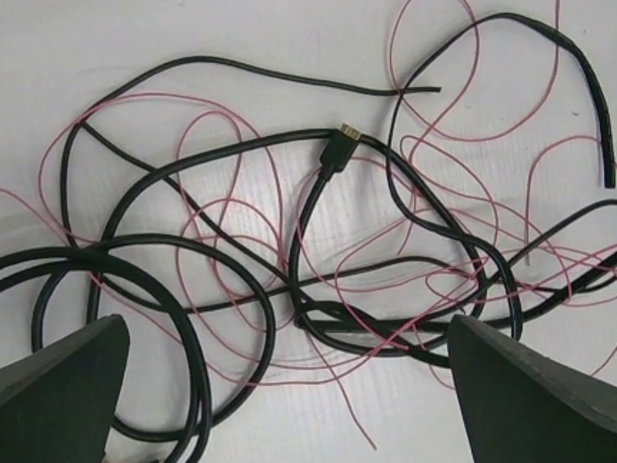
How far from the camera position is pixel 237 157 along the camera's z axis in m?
0.31

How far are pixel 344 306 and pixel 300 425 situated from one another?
79 mm

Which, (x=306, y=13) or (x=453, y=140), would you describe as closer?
(x=306, y=13)

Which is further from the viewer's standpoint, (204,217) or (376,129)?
(376,129)

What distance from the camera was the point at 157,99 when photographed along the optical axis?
295mm

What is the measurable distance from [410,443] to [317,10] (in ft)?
0.86

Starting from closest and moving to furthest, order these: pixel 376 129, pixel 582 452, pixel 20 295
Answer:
pixel 582 452, pixel 20 295, pixel 376 129

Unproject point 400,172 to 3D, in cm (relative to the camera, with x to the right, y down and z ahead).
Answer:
(5.4, -3.5, 33.5)

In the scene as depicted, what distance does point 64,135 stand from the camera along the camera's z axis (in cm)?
28.2

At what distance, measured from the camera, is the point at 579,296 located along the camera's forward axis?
0.37 meters

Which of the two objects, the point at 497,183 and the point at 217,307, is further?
the point at 497,183

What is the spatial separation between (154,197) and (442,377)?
0.20 m

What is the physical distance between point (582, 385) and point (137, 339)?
0.801ft

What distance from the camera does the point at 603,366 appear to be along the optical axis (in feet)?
1.25

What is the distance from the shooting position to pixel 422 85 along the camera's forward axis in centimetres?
33.8

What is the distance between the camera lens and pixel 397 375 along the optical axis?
33.8 centimetres

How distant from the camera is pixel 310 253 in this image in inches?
12.62

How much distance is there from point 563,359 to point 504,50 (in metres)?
0.20

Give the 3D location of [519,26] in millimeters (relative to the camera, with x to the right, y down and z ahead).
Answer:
(130, -126, 356)

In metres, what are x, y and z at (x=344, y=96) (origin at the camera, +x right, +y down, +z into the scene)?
(0.021, -0.076, 0.324)

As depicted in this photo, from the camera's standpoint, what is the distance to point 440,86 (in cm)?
34.1

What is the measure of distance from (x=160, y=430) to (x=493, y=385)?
0.756ft

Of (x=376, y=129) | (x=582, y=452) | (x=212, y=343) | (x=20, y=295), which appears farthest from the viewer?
(x=376, y=129)
